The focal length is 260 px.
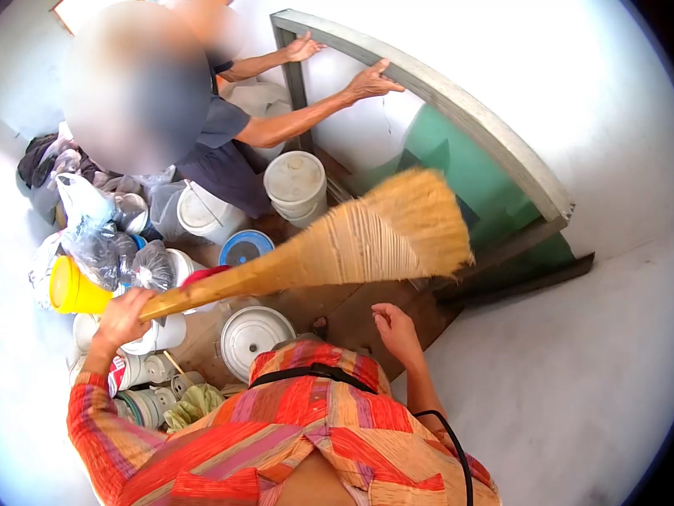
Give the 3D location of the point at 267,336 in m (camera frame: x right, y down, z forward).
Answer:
(-0.314, 0.384, 1.110)

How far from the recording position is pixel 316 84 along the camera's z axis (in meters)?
1.046

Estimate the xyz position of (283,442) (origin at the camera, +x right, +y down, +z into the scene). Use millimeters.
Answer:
(-46, 179, 193)

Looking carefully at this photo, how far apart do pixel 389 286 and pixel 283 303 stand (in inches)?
23.11

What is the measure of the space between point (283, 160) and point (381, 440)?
1.225 m

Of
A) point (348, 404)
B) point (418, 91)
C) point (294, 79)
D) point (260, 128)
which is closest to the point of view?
point (348, 404)

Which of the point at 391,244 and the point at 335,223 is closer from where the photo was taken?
the point at 335,223

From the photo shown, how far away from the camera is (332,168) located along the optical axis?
1.551m

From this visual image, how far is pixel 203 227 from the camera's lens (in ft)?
3.855

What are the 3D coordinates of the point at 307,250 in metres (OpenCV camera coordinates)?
(-0.050, -0.005, 0.433)

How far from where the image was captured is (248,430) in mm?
200

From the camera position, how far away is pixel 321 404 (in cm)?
27.3

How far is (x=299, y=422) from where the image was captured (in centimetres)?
22.7

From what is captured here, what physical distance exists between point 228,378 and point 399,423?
128.8 cm

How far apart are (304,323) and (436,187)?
1137mm

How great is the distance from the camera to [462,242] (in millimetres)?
519

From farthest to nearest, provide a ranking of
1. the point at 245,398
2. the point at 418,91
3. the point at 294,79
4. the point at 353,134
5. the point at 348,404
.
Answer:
1. the point at 353,134
2. the point at 294,79
3. the point at 418,91
4. the point at 348,404
5. the point at 245,398

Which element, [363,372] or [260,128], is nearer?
[363,372]

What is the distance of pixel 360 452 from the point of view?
0.621ft

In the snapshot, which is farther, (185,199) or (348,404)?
(185,199)

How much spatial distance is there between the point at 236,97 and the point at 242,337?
4.164ft

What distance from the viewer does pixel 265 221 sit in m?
1.533

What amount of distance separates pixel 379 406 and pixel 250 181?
39.03 inches
